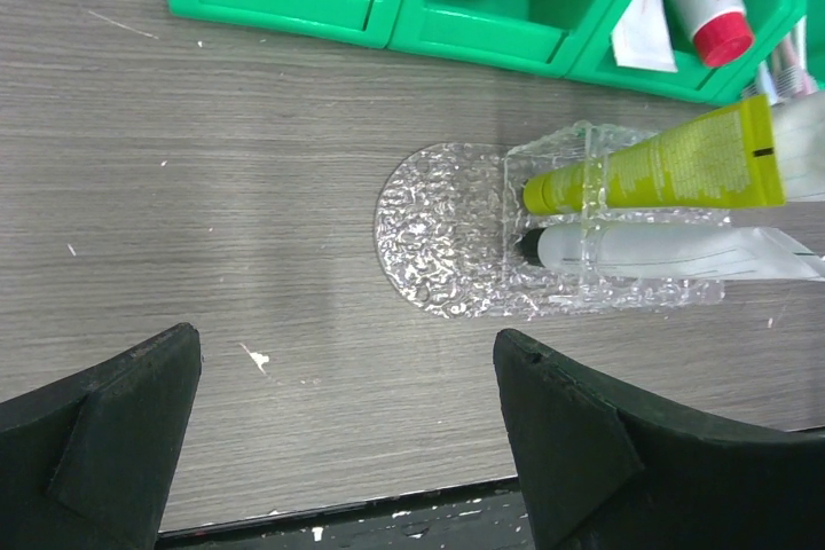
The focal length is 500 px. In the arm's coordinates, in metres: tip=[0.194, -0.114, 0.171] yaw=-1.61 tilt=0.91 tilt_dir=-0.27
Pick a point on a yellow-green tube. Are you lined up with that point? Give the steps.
Yellow-green tube: pixel (702, 166)
Spot straight below the gripper: (277, 308)
Gap right in the image ≈ 0.174 m
Gap up in the image ≈ 0.068 m
Image right, in the arm's axes = (cos(yaw), sin(yaw)) = (cos(-1.61), sin(-1.61)) = (-0.039, -0.999)
Image up, in the arm's axes = (-sin(yaw), cos(yaw)) = (0.999, -0.039)
Move = gap right × image right + gap up × image up = 0.174 × (-0.039, -0.999) + 0.068 × (0.999, -0.039) = (0.061, -0.176) m
Target = tip + move = (0.194, -0.114) + (0.061, -0.176) = (0.255, -0.290) m
Distance to move = √(0.061² + (-0.176)²) = 0.186 m
Lined up (within 0.02 m)? 0.186 ≥ 0.02, so no
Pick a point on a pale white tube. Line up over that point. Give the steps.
Pale white tube: pixel (808, 117)
Spot straight below the gripper: (277, 308)
Gap right in the image ≈ 0.212 m
Gap up in the image ≈ 0.087 m
Image right, in the arm's axes = (cos(yaw), sin(yaw)) = (cos(-1.61), sin(-1.61)) = (-0.039, -0.999)
Image up, in the arm's axes = (-sin(yaw), cos(yaw)) = (0.999, -0.039)
Move = gap right × image right + gap up × image up = 0.212 × (-0.039, -0.999) + 0.087 × (0.999, -0.039) = (0.079, -0.215) m
Target = tip + move = (0.194, -0.114) + (0.079, -0.215) = (0.273, -0.329) m
Distance to move = √(0.079² + (-0.215)²) = 0.229 m
Lined up already (within 0.02 m)? 0.229 ≥ 0.02, so no
